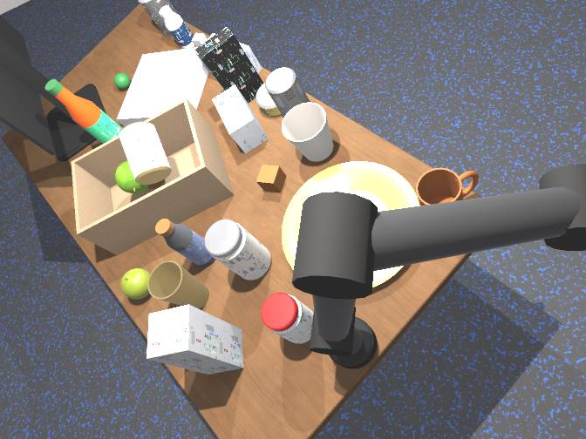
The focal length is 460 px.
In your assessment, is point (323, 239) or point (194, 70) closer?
point (323, 239)

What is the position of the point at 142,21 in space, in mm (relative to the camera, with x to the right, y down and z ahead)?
(-450, -594, 1405)

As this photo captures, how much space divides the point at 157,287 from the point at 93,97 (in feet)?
2.360

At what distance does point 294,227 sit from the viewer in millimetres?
893

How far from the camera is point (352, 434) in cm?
130.6

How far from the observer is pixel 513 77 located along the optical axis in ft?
5.248

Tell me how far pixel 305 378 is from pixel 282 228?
0.279 m

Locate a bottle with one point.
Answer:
[85,113]

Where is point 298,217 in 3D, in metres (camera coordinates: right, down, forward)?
(0.011, -0.004, 0.901)

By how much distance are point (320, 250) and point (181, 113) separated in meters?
0.781

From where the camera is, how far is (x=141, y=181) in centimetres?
94.5

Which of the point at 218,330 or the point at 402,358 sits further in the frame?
the point at 402,358

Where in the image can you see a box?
(163,84)

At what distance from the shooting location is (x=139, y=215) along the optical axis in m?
0.955

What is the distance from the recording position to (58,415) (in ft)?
5.535

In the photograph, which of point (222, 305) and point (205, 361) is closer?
point (205, 361)

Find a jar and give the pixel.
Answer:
[288, 317]

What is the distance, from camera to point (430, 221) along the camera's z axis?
367 mm

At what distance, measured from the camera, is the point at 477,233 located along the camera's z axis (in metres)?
0.381

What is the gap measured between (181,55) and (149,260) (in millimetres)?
558
